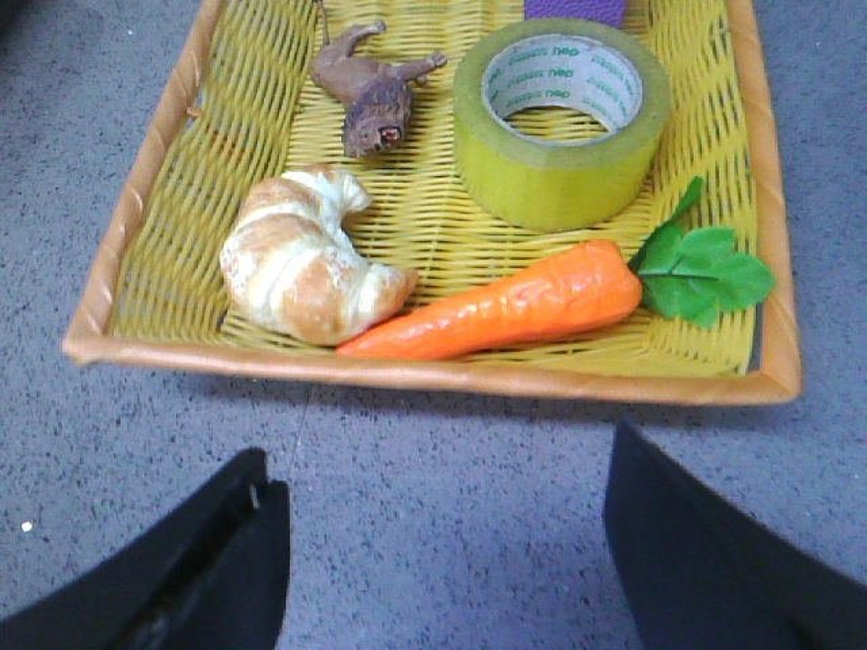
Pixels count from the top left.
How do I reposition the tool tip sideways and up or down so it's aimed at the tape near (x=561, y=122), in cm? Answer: Just 7.4 centimeters to the right and 3.5 centimeters up.
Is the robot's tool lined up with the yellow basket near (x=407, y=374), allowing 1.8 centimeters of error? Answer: No
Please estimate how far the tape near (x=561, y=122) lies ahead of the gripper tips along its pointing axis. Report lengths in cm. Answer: 31.6 centimeters.
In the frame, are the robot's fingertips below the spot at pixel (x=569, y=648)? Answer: No.
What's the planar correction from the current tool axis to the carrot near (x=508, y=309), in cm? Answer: To center the carrot near (x=508, y=309) on the tool axis, the gripper moves 3.1 centimeters to the right and 3.5 centimeters down.
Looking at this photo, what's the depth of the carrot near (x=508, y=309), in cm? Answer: Estimated at 30.0 centimeters.
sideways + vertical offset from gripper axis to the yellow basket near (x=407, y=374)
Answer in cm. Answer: To line the gripper up with the yellow basket near (x=407, y=374) in its own frame, it should move 1.3 centimeters to the left and 4.3 centimeters down.
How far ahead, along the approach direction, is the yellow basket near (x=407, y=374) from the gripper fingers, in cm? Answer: Approx. 13.3 centimeters.
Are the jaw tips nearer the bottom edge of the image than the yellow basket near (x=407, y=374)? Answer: Yes.
